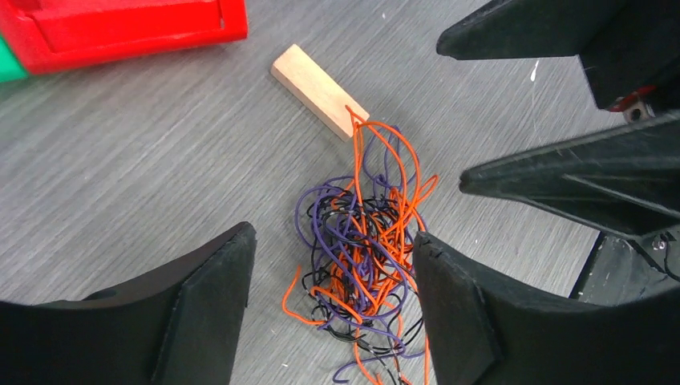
[request] Which way, and how far, should the hand shift sideways to be centered on the small tan wooden block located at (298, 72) (meters)?
[reply] It comes to 0.025 m left.
[request] fingertips to the small tan wooden block, forward component along the tool axis only (meters)?
[reply] 0.139 m in the pointing direction.
